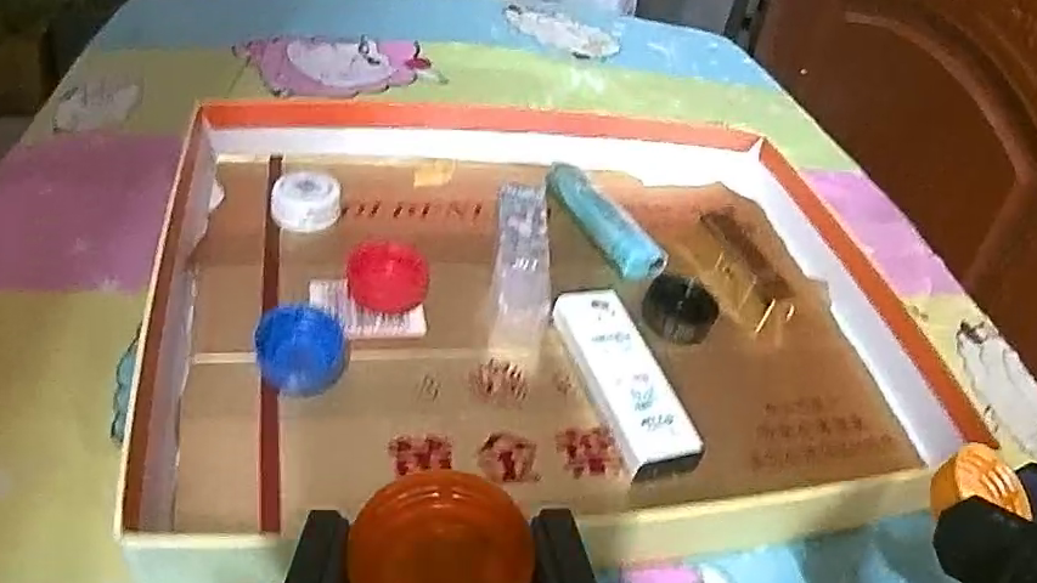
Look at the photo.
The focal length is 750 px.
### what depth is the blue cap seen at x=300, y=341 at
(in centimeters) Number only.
24.2

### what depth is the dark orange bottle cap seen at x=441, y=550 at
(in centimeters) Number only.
11.4

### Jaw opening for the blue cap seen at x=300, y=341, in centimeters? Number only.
3.0

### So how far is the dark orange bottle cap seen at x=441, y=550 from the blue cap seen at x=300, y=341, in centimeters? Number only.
14.0

